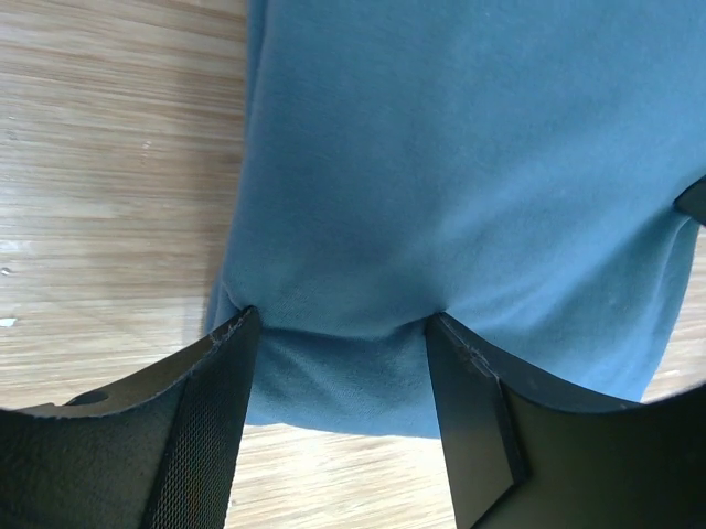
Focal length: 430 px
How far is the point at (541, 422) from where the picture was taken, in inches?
approximately 2.5 in

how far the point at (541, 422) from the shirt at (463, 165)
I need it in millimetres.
approximately 76 mm

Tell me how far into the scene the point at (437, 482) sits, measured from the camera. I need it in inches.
approximately 10.7 in

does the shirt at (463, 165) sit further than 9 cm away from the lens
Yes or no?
yes

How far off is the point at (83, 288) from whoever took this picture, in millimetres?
approximately 140 mm

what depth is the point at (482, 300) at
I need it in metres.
approximately 0.143 m

